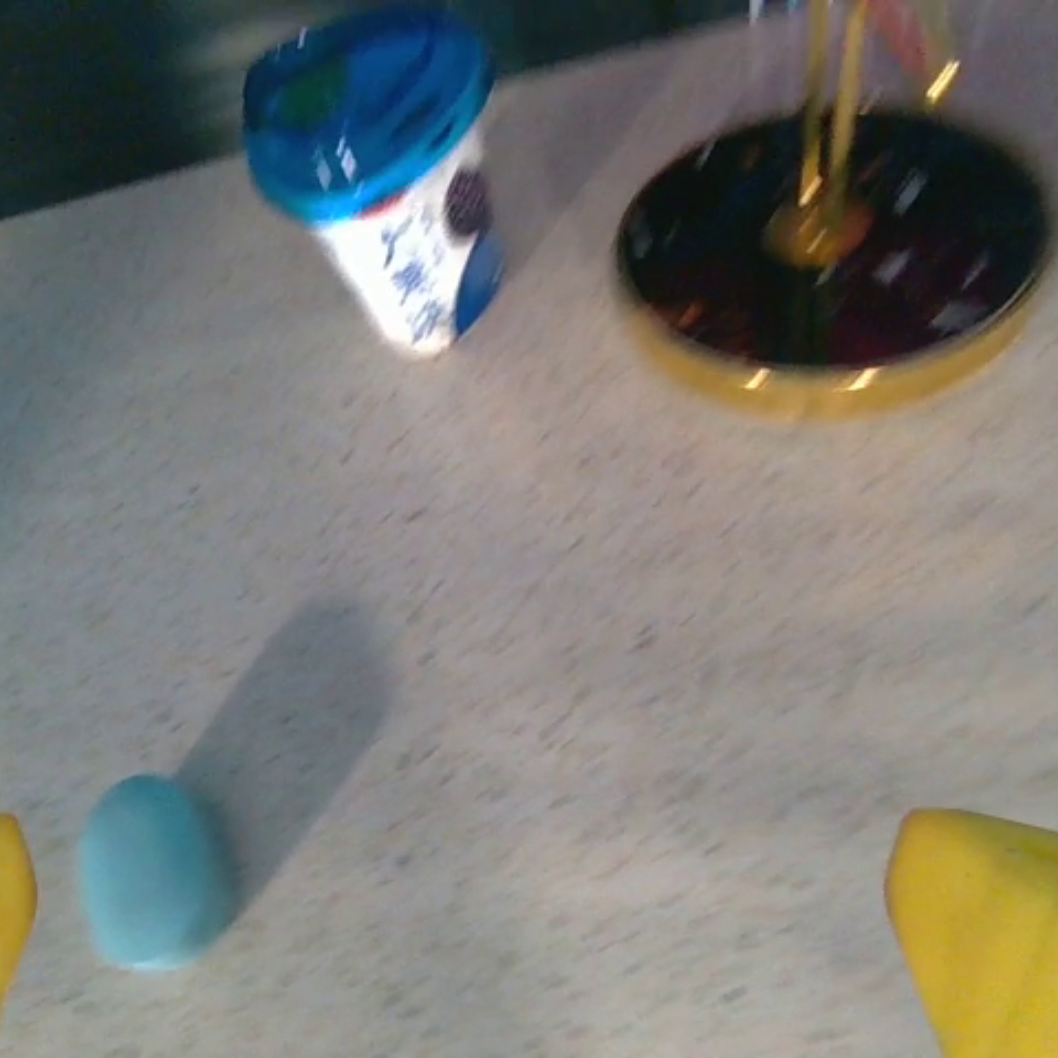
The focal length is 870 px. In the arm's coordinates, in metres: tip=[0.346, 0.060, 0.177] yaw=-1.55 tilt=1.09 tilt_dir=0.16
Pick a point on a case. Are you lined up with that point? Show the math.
Case: pixel (155, 871)
Going straight down, the gripper lands at: (634, 1022)
Gap right in the image ≈ -0.134 m
Gap up in the image ≈ 0.043 m
Image right, in the arm's axes = (cos(yaw), sin(yaw)) = (cos(-1.55), sin(-1.55)) = (0.021, -1.000)
Image up, in the arm's axes = (-sin(yaw), cos(yaw)) = (1.000, 0.021)
Move = gap right × image right + gap up × image up = -0.134 × (0.021, -1.000) + 0.043 × (1.000, 0.021) = (0.040, 0.135) m
New position = tip + move = (0.346, 0.060) + (0.040, 0.135) = (0.386, 0.195) m
Length of the move = √(0.040² + 0.135²) = 0.141 m
Lined up (within 0.02 m)? 0.141 ≥ 0.02, so no
